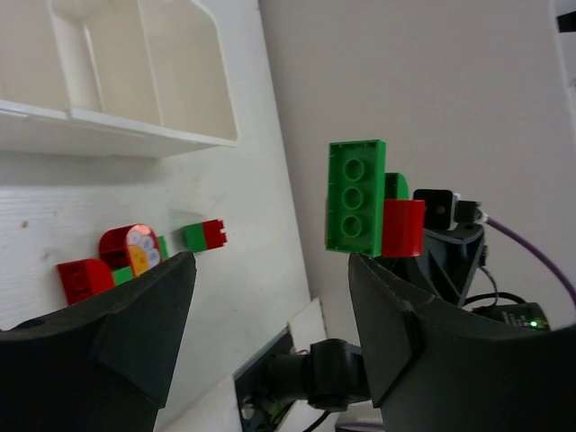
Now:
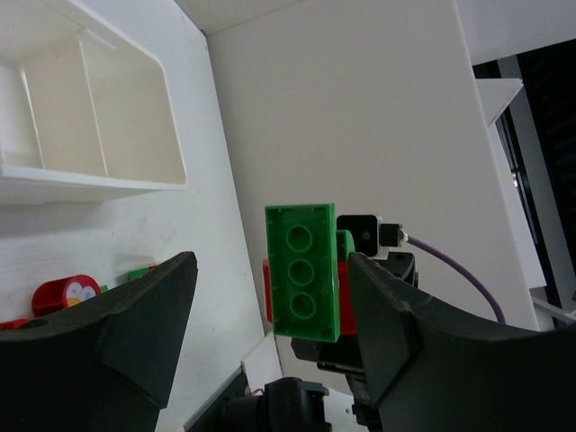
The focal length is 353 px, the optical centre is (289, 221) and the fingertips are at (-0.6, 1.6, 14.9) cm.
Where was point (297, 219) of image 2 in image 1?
[353, 153]
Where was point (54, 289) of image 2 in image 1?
[117, 236]
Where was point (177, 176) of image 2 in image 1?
[229, 132]
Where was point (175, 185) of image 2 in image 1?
[227, 141]
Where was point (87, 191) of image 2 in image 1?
[146, 142]
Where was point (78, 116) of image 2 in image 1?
[136, 69]
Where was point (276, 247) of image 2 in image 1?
[335, 178]
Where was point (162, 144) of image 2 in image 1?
[214, 99]
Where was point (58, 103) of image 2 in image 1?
[117, 57]
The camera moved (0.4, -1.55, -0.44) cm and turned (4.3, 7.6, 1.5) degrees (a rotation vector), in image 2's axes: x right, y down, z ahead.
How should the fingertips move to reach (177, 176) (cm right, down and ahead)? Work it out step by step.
Same point in image 1: (229, 132)
Lens distortion: small
Corrected for the turn = (229, 132) rotated by (-4.3, -7.6, -1.5) degrees = (179, 160)
Shift in y = 160 - 176 = -16 px
Pixels from centre = 160 - 221 = -61 px
Depth = (focal length * move down - pixels from centre * move ahead) / shift = (353 * (-1.55) - (-61) * (-0.44)) / (-16) = (-547.15 - 26.84) / (-16) = -573.99 / (-16) = 35.9 cm
Right of the camera = (x - centre x) * depth / focal length = (177 - 289) * 35.9 / 353 = -11.4 cm
Down from the camera = (y - centre y) * depth / focal length = (176 - 221) * 35.9 / 353 = -4.6 cm
Offset = (right, down, depth) - fingertips = (-11.4, -4.6, 35.9) - (-0.6, 1.6, 14.9) = (-10.8, -6.2, 21.0) cm
If I closed now, would that point be between the fingertips? no
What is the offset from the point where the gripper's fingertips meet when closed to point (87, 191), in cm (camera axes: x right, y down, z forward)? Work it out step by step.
Same point in image 1: (146, 142)
Lens distortion: small
Corrected for the turn = (146, 142) rotated by (-4.3, -7.6, -1.5) degrees = (89, 170)
Shift in y = 170 - 191 = -21 px
Pixels from centre = 170 - 221 = -51 px
Depth = (focal length * move down - pixels from centre * move ahead) / shift = (353 * (-1.55) - (-51) * (-0.44)) / (-21) = (-547.15 - 22.44) / (-21) = -569.59 / (-21) = 27.1 cm
Right of the camera ~ -15.7 cm
Down from the camera ~ -2.3 cm
Offset = (right, down, depth) - fingertips = (-15.7, -2.3, 27.1) - (-0.6, 1.6, 14.9) = (-15.1, -3.9, 12.2) cm
If I closed now, would that point be between the fingertips? no
